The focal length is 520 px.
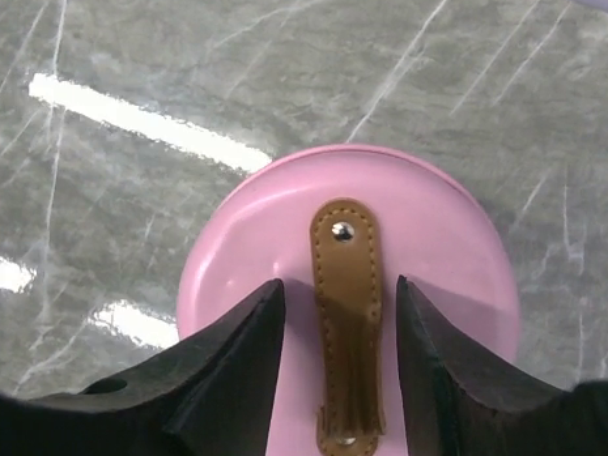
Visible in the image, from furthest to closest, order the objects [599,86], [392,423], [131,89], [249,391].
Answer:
1. [131,89]
2. [599,86]
3. [392,423]
4. [249,391]

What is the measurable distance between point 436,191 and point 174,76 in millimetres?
225

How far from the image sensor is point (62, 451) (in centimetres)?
4.9

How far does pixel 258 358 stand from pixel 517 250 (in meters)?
0.237

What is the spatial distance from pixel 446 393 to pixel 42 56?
34.3cm

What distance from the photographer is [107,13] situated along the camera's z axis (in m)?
0.326

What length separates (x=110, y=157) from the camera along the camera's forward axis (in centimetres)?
33.3

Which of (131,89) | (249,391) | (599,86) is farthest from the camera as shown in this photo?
(131,89)

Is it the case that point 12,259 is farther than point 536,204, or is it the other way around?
point 12,259

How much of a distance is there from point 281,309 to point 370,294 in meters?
0.026

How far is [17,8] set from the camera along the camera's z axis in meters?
0.333

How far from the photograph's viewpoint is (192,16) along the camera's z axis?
0.320 metres

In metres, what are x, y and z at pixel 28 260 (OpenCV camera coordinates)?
(-0.174, 0.021, 0.344)

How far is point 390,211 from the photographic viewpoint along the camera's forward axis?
15.0 centimetres

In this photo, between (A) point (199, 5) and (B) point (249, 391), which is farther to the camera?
(A) point (199, 5)

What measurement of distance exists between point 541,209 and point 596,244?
41 mm

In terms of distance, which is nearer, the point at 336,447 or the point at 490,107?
the point at 336,447

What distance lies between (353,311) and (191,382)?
7.5cm

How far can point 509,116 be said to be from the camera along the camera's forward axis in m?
0.300

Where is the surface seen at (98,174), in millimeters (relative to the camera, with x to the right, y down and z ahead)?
(-127, -33, 334)

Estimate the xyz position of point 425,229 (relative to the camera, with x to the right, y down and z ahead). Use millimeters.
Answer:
(36, 0, 149)

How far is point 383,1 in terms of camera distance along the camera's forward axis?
305 millimetres

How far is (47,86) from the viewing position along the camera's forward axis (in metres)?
0.334
